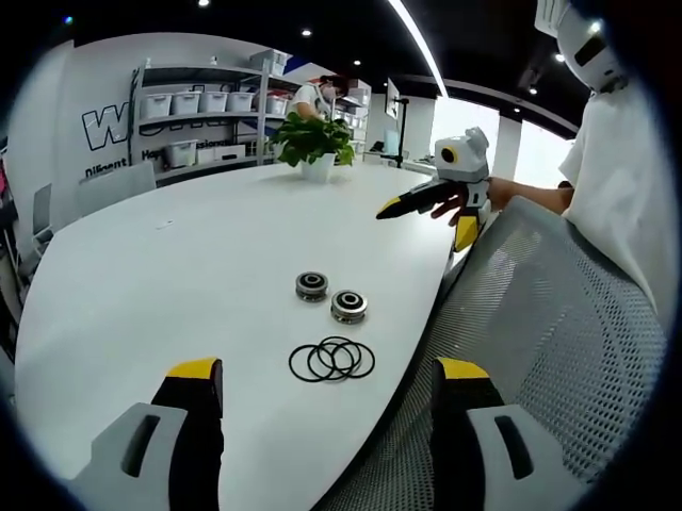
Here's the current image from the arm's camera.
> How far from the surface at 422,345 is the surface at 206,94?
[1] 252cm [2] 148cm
1
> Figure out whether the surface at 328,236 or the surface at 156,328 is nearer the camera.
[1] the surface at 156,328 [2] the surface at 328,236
1
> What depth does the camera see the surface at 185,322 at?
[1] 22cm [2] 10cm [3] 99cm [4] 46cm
1
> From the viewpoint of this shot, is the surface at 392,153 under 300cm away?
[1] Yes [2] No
1
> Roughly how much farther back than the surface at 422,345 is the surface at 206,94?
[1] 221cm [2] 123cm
2
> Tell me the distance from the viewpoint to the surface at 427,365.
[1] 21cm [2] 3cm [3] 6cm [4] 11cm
1
